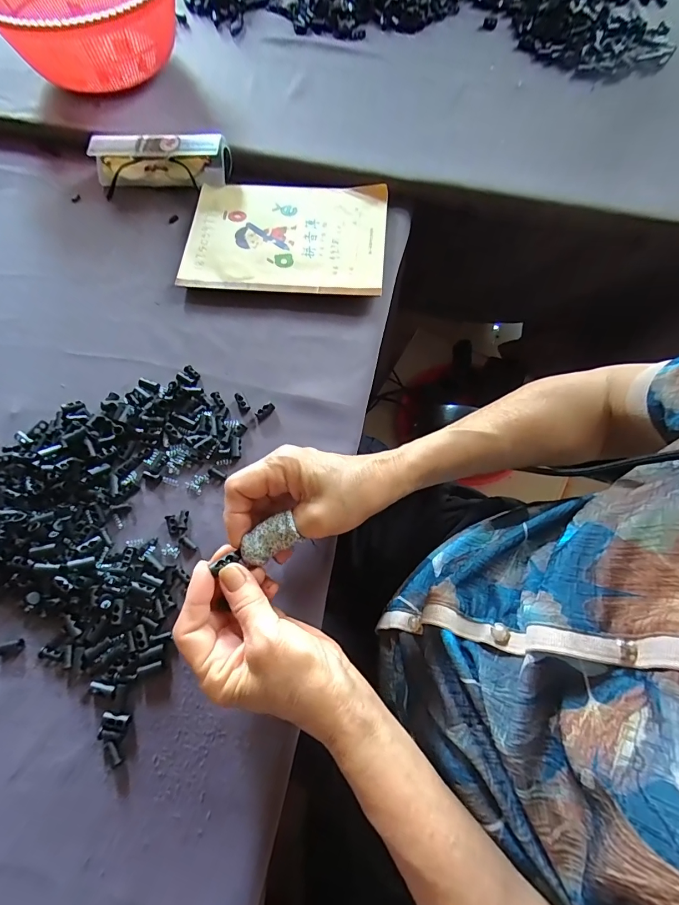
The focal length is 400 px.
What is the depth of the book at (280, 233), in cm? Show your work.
Edges: (188, 233), (384, 240)
True size ≈ 20.7 cm
Apparent size = √((384 - 188)² + (240 - 233)²) = 196 px
Distance from the camera = focal length · true size / apparent size = 400 · 20.7 / 196 = 42.2 cm
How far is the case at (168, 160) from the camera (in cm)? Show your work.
Edges: (88, 156), (230, 153)
True size ≈ 16.0 cm
Apparent size = √((230 - 88)² + (156 - 153)²) = 142 px
Distance from the camera = focal length · true size / apparent size = 400 · 16.0 / 142 = 45.1 cm
